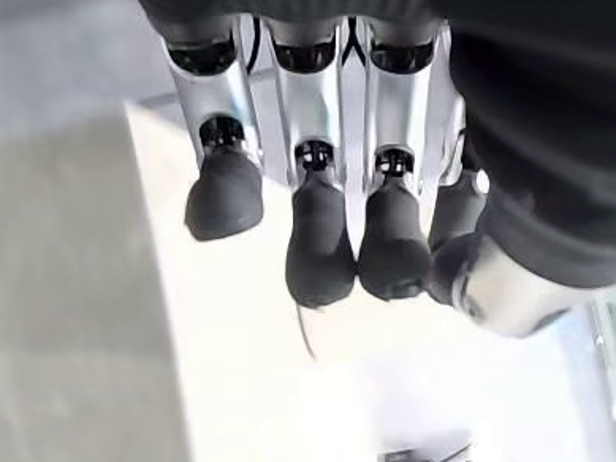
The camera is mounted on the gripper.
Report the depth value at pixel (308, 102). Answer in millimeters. 137 millimetres.
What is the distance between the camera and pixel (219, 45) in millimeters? 119 millimetres.
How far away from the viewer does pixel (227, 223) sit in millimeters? 125 millimetres.
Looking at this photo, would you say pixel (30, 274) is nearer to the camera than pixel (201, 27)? No.
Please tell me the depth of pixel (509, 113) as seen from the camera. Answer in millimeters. 63 millimetres.
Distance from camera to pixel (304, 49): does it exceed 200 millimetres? No.
